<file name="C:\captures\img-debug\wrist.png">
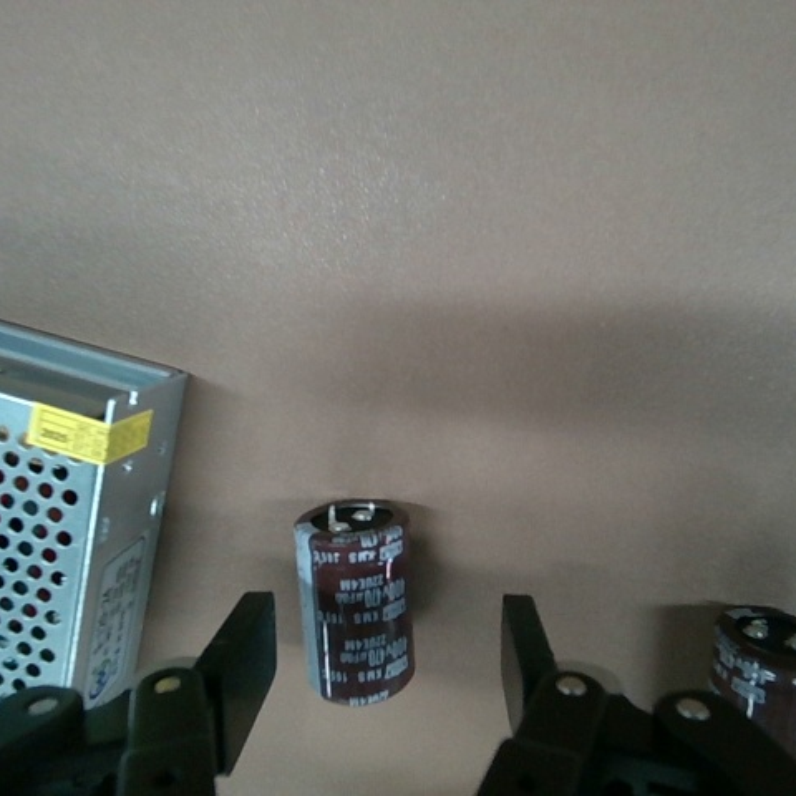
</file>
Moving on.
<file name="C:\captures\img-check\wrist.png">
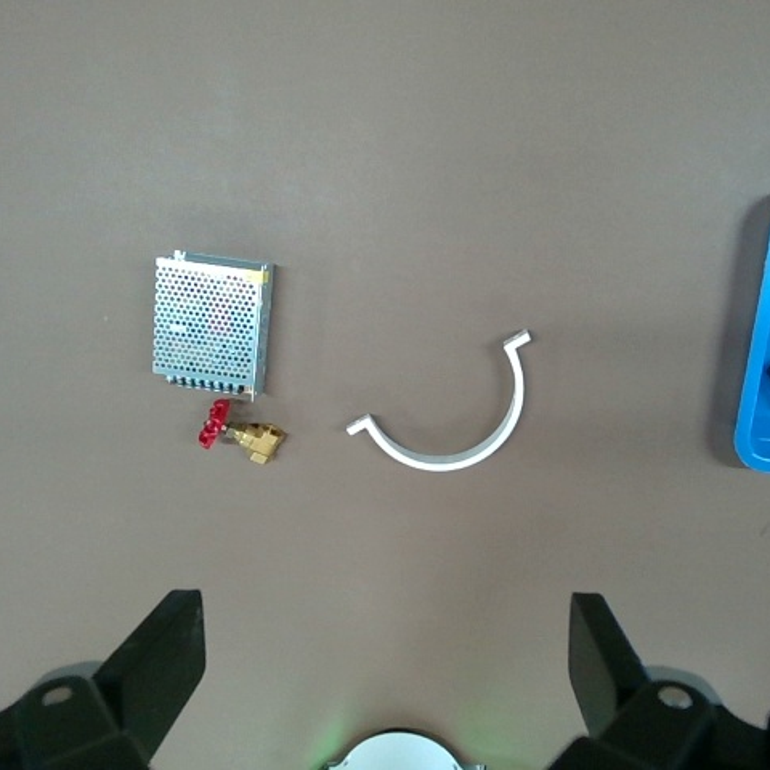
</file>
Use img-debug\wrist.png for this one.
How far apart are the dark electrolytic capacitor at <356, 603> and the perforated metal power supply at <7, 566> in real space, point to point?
8.6 cm.
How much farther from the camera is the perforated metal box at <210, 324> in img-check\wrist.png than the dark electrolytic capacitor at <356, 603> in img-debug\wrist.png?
42.1 cm.
